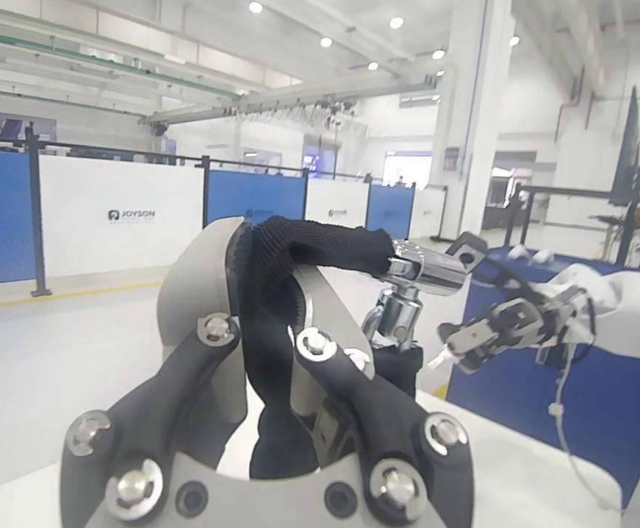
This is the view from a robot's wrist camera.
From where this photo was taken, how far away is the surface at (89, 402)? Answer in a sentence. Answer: In camera coordinates, the surface at (89, 402) has a depth of 145.3 cm.
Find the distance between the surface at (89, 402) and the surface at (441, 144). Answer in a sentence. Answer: The direct distance between the surface at (89, 402) and the surface at (441, 144) works out to 545.4 cm.
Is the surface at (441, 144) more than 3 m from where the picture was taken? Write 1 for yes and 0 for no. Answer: 1
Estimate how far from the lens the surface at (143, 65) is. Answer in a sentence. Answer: Seen from the camera, the surface at (143, 65) lies at a depth of 542.1 cm.
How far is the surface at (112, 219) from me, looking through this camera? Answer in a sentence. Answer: The camera sees the surface at (112, 219) at a depth of 274.0 cm.
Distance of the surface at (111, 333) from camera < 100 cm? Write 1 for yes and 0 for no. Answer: 0
